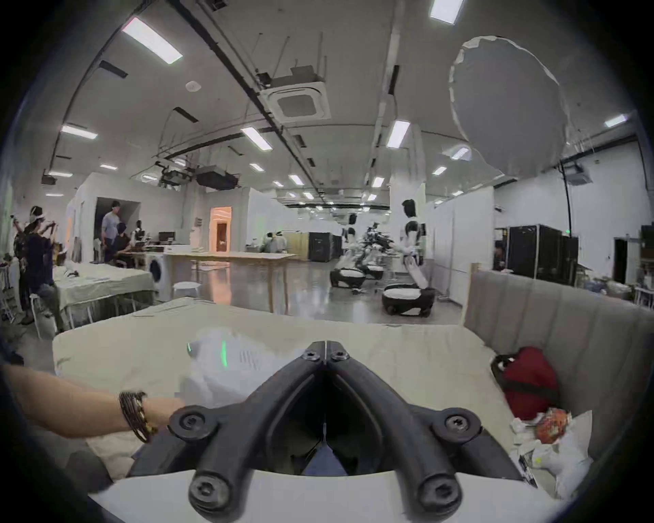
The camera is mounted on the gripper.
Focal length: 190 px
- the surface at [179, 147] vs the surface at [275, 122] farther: The surface at [179, 147].
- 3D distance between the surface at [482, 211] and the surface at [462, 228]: 0.53 m.
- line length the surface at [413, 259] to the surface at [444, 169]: 7.06 m.
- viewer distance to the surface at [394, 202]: 5.61 m.
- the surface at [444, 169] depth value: 6.74 m.
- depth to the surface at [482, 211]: 2.02 m.
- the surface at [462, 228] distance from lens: 2.53 m.
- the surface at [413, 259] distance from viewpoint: 2.38 m.
